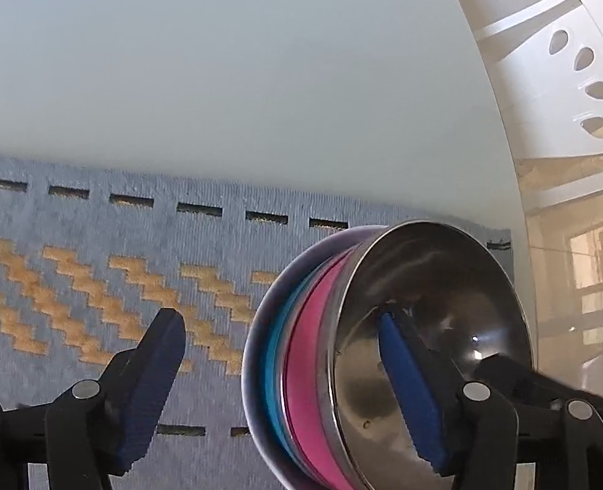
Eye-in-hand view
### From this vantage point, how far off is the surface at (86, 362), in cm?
approx. 16.4 cm

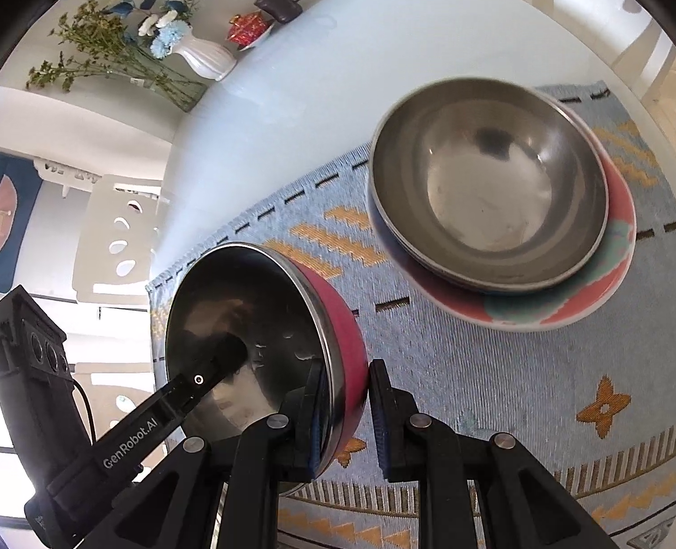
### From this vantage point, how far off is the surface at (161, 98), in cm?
approx. 49.0 cm

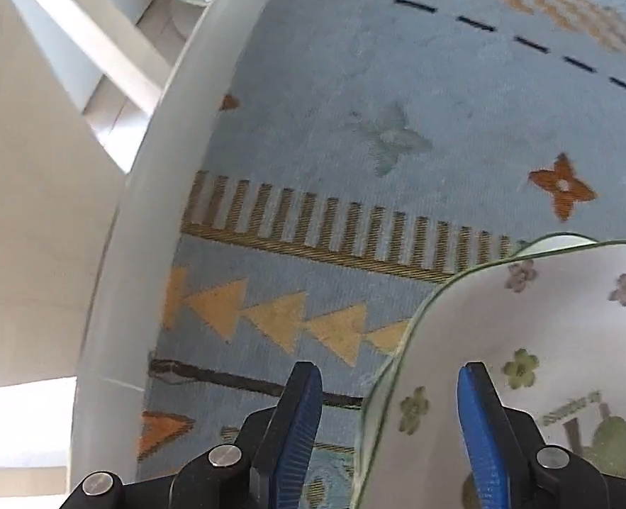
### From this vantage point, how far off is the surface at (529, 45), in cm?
approx. 22.7 cm

